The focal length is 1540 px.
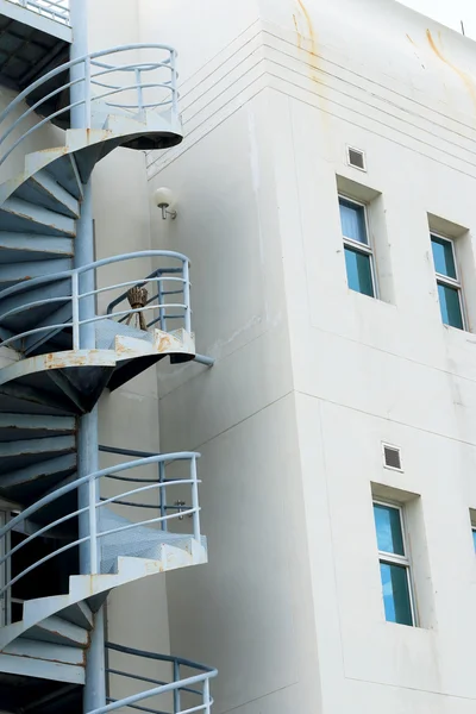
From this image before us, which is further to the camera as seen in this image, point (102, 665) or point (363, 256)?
point (363, 256)

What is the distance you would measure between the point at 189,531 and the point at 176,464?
780 mm

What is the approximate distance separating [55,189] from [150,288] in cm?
240

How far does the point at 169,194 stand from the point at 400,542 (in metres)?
4.76

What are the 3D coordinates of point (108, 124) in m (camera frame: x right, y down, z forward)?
(-1.27, -2.28, 15.15)

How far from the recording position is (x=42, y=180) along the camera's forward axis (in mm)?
15062

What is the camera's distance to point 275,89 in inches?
647

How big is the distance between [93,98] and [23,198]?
134 centimetres

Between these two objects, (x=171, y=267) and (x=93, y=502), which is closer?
(x=93, y=502)

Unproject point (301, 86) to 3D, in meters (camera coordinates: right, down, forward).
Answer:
(0.69, -2.94, 16.75)

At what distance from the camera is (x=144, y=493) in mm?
15984

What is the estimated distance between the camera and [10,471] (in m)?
14.9

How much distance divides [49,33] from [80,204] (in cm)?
205

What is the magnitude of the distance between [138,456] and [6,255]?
7.98 feet

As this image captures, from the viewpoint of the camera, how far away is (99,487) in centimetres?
1529

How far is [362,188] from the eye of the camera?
16.8m

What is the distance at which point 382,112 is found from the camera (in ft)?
57.4

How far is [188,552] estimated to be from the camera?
13531 millimetres

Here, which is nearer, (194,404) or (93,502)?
(93,502)

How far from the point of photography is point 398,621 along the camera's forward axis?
14.7 m

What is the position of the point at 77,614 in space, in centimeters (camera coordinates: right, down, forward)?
(-142, 229, 1372)
